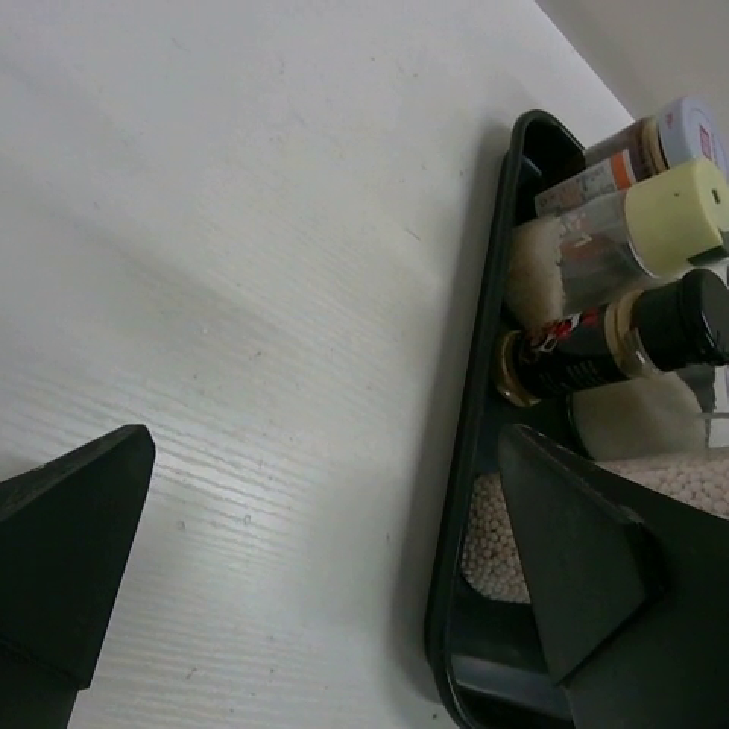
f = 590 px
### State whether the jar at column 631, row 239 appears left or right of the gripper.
Right

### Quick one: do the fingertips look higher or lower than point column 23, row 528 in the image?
Higher

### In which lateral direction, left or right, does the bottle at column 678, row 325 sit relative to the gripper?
Right

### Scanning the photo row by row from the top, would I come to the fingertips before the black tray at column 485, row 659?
Yes

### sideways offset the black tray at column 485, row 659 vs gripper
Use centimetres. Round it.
7 cm right

